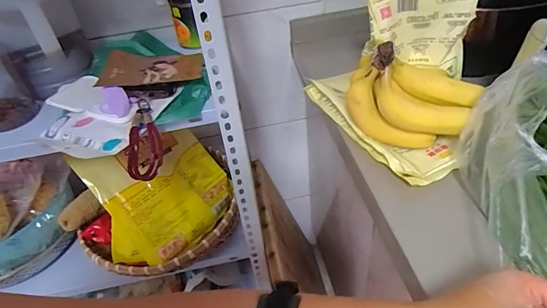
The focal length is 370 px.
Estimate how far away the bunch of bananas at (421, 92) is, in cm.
50.5
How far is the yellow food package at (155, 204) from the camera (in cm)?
77.2
